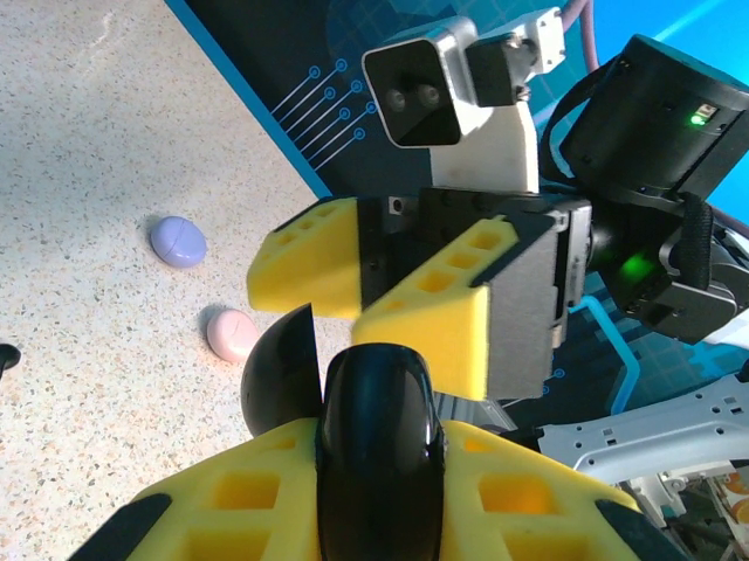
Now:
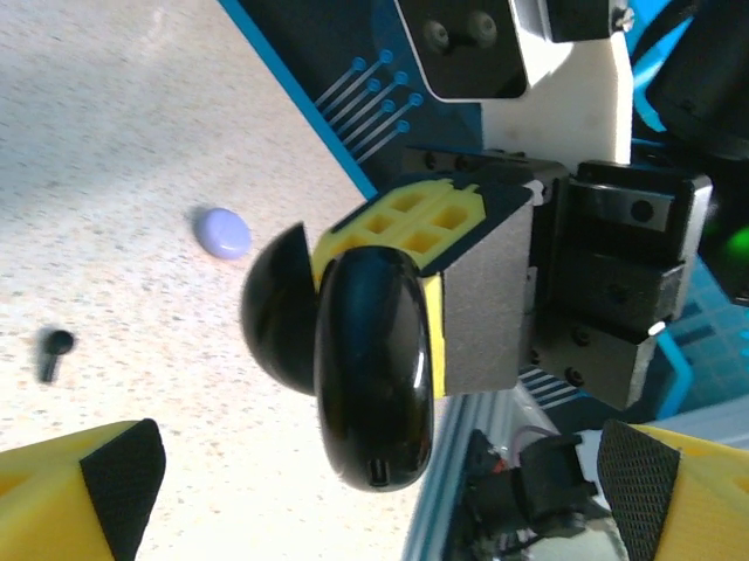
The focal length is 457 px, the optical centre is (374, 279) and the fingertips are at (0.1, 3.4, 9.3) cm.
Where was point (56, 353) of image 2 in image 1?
[3, 368]
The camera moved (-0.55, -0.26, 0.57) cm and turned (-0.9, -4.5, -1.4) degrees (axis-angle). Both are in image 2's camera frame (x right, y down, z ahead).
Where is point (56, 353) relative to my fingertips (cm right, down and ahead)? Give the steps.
Match in image 1: (3, 368)
Lens distortion: small
With the camera's turn undone = (3, 368) rotated by (0.9, 4.5, 1.4) degrees = (58, 348)
Shift in y = 348 - 353 = -5 px, too small to triangulate
Depth ≈ 27.0 cm
Right of the camera ≈ -19.0 cm
Down from the camera ≈ 4.4 cm
From the fingertips = (right, down, depth) - fingertips = (-19.0, 4.4, 27.0) - (0.1, 3.4, 9.3) = (-19.1, 1.0, 17.7) cm
Between the fingers? no
